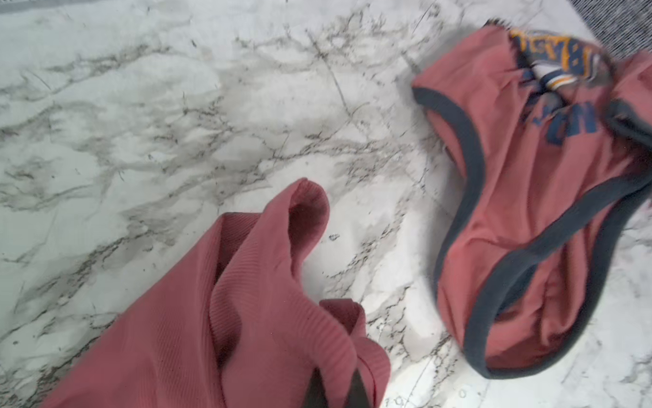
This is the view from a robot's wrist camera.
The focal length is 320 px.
From this vantage point, how far off is the spot at pixel (126,96), in inches? Digits only.
11.1
From this vantage point, how far off is the spot at pixel (406,331), in inches? Digits only.
10.2
From this vantage point, how far off is the spot at pixel (642,63), in inches? Digits only.
10.7
From this vantage point, how far off is the spot at pixel (545,281), in inches? Digits only.
10.6
From this vantage point, how far off is the spot at pixel (71,192), in inches? Digits only.
9.8
From this vantage point, how far off is the spot at pixel (594,165), in inches? Digits only.
10.1
